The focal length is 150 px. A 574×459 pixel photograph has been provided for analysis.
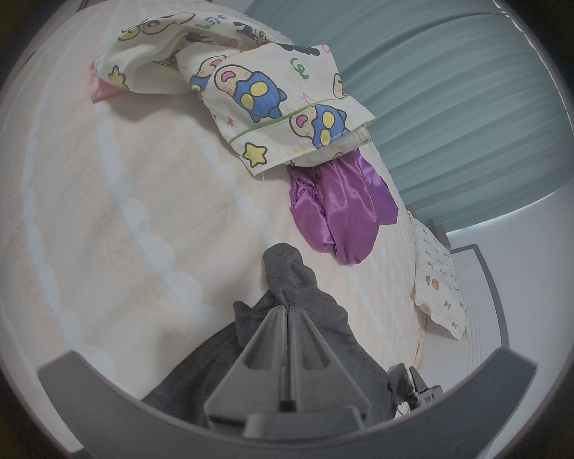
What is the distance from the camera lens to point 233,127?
0.11m

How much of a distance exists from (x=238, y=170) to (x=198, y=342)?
13.6 cm

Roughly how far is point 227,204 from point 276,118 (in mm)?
78

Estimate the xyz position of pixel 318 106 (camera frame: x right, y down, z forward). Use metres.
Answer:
(0.027, -0.102, 0.106)

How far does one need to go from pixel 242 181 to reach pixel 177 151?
0.196 ft

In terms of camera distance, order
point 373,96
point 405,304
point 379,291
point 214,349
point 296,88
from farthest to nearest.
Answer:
point 373,96, point 405,304, point 379,291, point 296,88, point 214,349

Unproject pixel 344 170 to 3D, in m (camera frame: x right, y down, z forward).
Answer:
(0.068, -0.069, 0.168)

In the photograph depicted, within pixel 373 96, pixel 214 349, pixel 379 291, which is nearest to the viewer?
pixel 214 349

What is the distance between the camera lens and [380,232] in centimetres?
34.4

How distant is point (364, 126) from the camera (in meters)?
0.12

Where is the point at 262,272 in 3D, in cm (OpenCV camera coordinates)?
(-1.9, 3.4, 11.8)

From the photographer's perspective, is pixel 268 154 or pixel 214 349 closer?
pixel 214 349

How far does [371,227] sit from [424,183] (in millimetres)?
1372

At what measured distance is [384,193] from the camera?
18.4cm

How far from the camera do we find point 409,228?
0.69m

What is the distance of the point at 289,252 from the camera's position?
0.407ft

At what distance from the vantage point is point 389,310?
272 millimetres

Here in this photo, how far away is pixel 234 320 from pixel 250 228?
7.0 cm

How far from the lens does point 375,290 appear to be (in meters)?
0.24

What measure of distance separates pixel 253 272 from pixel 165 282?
0.200ft

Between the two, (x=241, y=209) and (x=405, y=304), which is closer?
(x=241, y=209)

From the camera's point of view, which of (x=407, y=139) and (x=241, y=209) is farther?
(x=407, y=139)

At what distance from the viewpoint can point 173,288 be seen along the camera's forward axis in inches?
3.05
